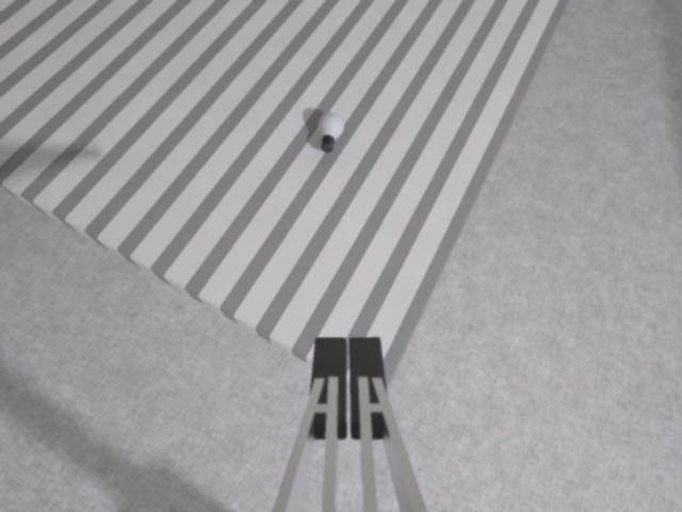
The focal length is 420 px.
The spot at pixel (146,276) is how far from the bulb seen at (329,130)? Reply in plain English.
Answer: Around 1.10 m, point to point.
In terms of distance from the camera, does the spot at pixel (532,233) exceed the bulb seen at (329,130)? Yes or no?
Answer: yes
is the spot at pixel (645,168) more distant from the lens than the spot at pixel (142,360)
Yes or no?
Answer: yes
Which is nearest the camera out of the spot at pixel (628,336) and the spot at pixel (312,316)? Reply in plain English.
Answer: The spot at pixel (312,316) is the nearer one.
How far off is the spot at pixel (142,360) from the spot at pixel (39,248)? Reply in plain English.
Answer: Roughly 0.49 m.
Give the depth of the spot at pixel (39,248) relative to the camera. Reply in plain English.
Answer: 1.30 m or so.
I want to know how far the spot at pixel (146,276) is from the camera. Reply in plain English.
Answer: Estimated at 1.29 m.
Kindly provide the distance between the spot at pixel (628,336) and the spot at pixel (532,233). Reply in plain English.
Answer: Looks like 0.44 m.
